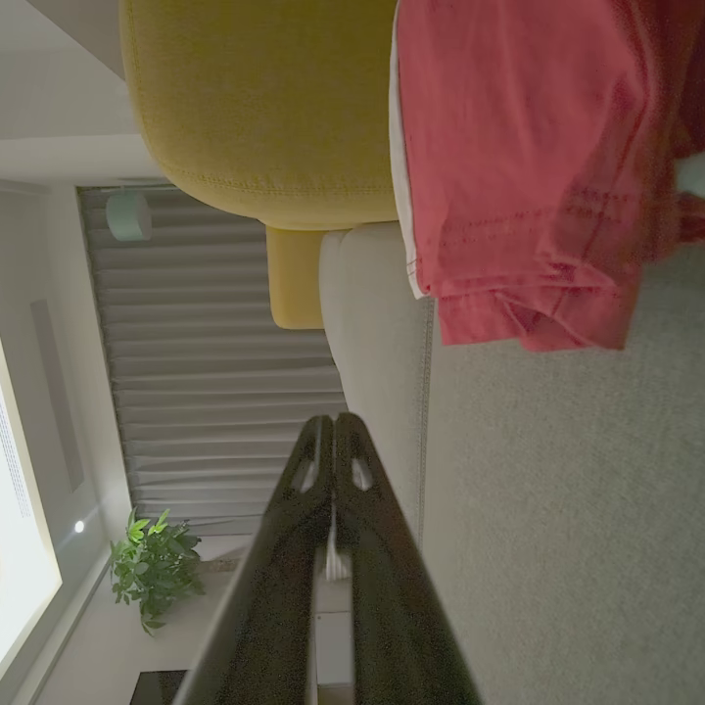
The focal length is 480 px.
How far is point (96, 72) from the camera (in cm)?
161.2
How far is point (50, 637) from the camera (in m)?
3.297
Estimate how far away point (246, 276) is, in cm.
380.0
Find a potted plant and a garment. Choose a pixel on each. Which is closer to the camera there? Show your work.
Potted plant: pixel (153, 556), depth ≈ 352.3 cm
Garment: pixel (561, 96), depth ≈ 11.7 cm
Depths: 11.7 < 352.3
Answer: garment
